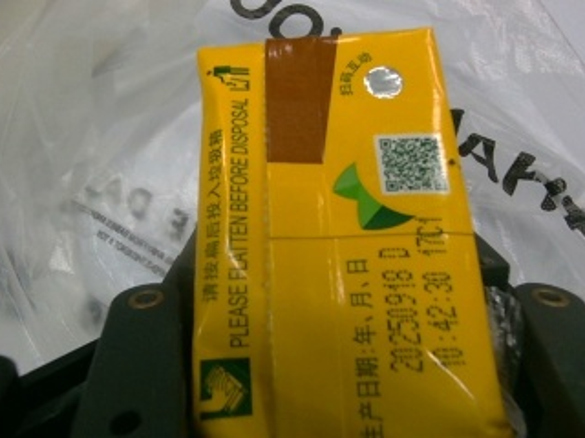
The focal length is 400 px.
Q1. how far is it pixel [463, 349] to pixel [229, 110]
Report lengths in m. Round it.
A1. 0.06

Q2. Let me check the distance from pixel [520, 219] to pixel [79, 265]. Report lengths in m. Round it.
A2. 0.20

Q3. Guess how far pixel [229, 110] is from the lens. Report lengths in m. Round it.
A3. 0.08

